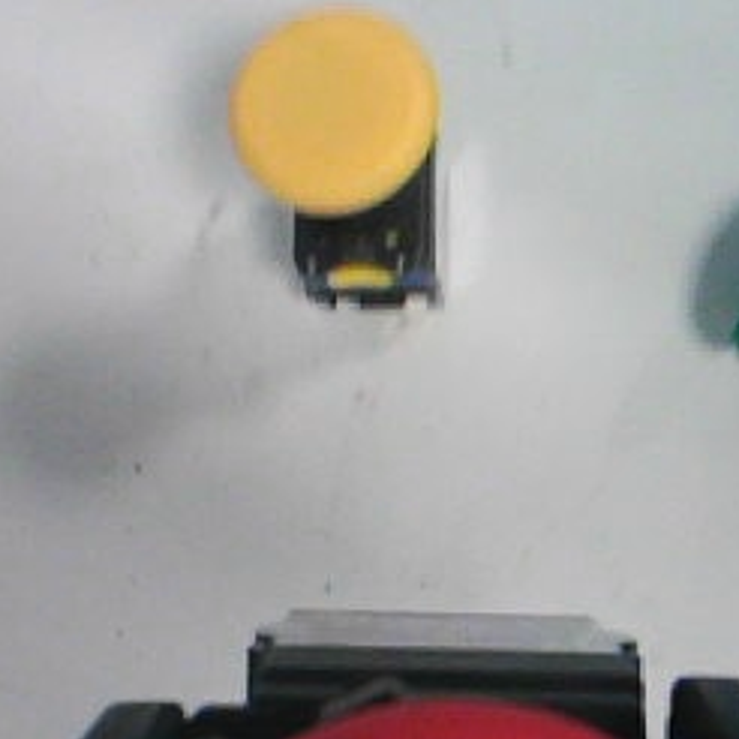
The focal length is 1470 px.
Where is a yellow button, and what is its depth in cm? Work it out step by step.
Position in the image: (337, 103)
Edge pixels: (261, 183), (407, 36)
Span in the image = sqrt((407 - 261)^2 + (183 - 36)^2) = 207 px
Real span: about 3.6 cm
Distance = focal length * real span / span in the image = 1470 * 3.6 / 207 = 25.6 cm
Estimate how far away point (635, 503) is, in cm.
30.9
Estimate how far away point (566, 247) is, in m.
0.324
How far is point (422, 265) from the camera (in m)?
0.300
